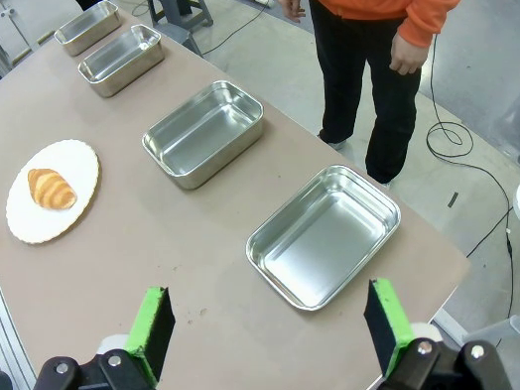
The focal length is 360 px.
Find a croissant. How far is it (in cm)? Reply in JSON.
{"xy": [53, 194], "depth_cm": 56.1}
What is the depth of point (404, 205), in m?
0.484
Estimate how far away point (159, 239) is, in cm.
52.2
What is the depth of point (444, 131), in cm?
152.1
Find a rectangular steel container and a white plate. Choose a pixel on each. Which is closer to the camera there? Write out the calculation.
Rectangular steel container: at (324, 235), depth ≈ 48.3 cm
White plate: at (35, 223), depth ≈ 57.3 cm
Comparison: 48.3 < 57.3
Answer: rectangular steel container
